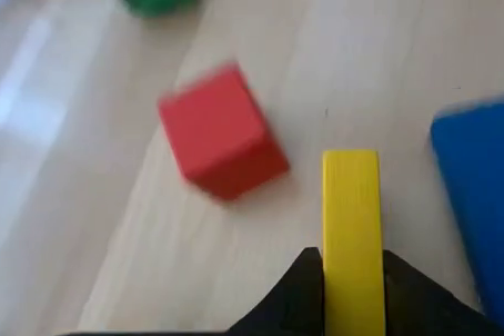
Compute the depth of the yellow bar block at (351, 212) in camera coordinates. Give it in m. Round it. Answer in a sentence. The distance between the lens and the yellow bar block at (351, 212) is 0.09 m.
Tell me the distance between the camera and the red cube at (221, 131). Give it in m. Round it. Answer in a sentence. The camera is separated from the red cube at (221, 131) by 0.11 m.
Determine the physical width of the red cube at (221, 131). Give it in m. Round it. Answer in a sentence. The red cube at (221, 131) measures 0.03 m across.
